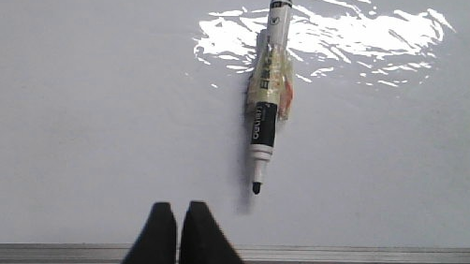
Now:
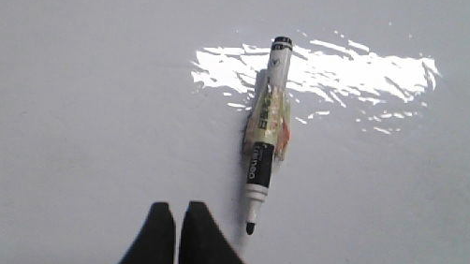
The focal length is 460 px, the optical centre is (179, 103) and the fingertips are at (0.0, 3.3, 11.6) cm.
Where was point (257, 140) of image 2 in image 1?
[260, 100]
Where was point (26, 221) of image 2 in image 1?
[33, 194]
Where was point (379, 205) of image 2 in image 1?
[387, 158]
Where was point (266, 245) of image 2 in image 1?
[274, 203]
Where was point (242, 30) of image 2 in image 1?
out of view
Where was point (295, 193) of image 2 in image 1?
[301, 151]
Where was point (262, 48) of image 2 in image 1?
[261, 9]
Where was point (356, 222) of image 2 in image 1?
[364, 175]
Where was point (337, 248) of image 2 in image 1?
[346, 202]
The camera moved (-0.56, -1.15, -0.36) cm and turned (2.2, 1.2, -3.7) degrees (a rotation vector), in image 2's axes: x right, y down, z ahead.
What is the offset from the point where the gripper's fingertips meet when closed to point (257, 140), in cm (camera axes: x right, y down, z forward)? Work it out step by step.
In image 1: (260, 100)
Lens distortion: small
With the camera's turn undone = (260, 100) rotated by (-2.2, -1.2, 3.7) degrees = (250, 123)
Disparity in y = 123 - 140 = -17 px
Pixels from centre = 123 - 103 = 20 px
Depth = (focal length · move down - pixels from centre · move ahead) / disparity = (460 · (-1.15) - 20 · (-0.36)) / (-17) = (-529 - (-7.2)) / (-17) = -521.8 / (-17) = 30.7 cm
Right of the camera = (x - centre x) · depth / focal length = (257 - 179) · 30.7 / 460 = 5.2 cm
Down from the camera = (y - centre y) · depth / focal length = (140 - 103) · 30.7 / 460 = 2.5 cm
From the fingertips = (right, down, depth) - fingertips = (5.2, 2.5, 30.7) - (0.0, 3.3, 11.6) = (5.2, -0.8, 19.1) cm
Between the fingers? no
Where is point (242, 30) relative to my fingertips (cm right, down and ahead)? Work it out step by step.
In image 1: out of view, so can't triangulate
Depth ≈ 36.0 cm
Right of the camera = (x - centre x) · depth / focal length = (242 - 179) · 36.0 / 460 = 4.9 cm
Down from the camera = (y - centre y) · depth / focal length = (30 - 103) · 36.0 / 460 = -5.7 cm
From the fingertips = (right, down, depth) - fingertips = (4.9, -5.7, 36.0) - (0.0, 3.3, 11.6) = (4.9, -9.0, 24.4) cm
Between the fingers? no
